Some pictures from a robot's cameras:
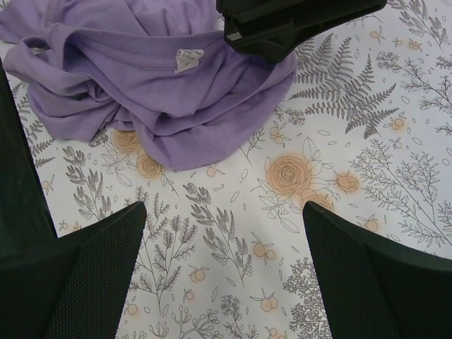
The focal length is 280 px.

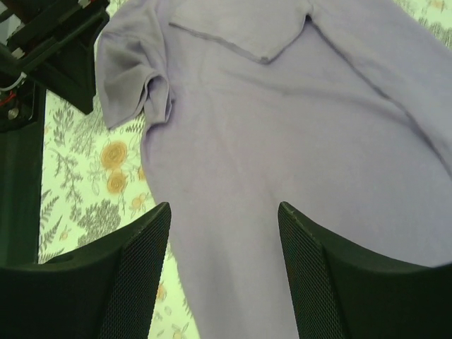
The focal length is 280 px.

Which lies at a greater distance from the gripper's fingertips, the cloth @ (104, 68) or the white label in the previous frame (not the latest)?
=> the cloth
